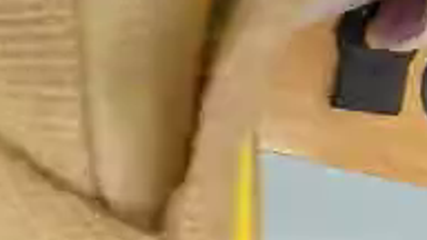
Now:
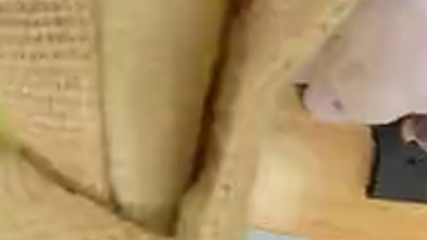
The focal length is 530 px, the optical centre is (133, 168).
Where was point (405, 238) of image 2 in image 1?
[371, 152]
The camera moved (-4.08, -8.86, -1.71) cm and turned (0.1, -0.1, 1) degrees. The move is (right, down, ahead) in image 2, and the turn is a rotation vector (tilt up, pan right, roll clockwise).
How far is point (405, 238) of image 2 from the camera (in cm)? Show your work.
In image 1: (371, 152)
Lens distortion: small
Corrected for the turn = (371, 152) rotated by (-0.1, 0.1, -1) degrees = (372, 149)
Parallax in y = 149 - 238 = -89 px
Pixels from centre = 149 - 168 = -19 px
Depth = (focal length * move down - pixels from centre * move ahead) / parallax = (530 * (-8.86) - (-19) * (-1.71)) / (-89) = (-4695.8 - 32.49) / (-89) = -4728.29 / (-89) = 53.1 cm
